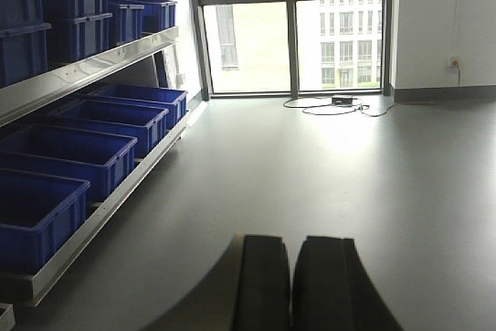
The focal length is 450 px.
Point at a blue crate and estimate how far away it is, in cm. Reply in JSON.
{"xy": [41, 207], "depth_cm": 158.3}
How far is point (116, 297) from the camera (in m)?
1.594
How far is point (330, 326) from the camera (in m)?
0.085
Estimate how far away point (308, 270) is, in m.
0.102
